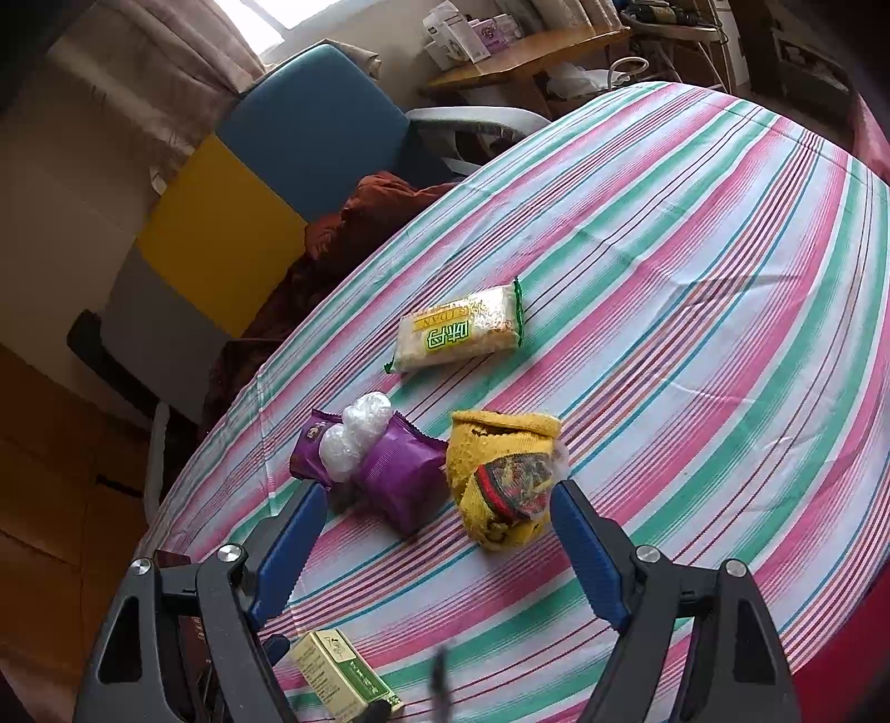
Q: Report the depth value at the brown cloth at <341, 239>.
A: Depth: 0.437 m.
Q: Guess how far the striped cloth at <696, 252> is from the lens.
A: 0.173 m from the camera.
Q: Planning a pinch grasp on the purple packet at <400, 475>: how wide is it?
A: Approximately 0.056 m.
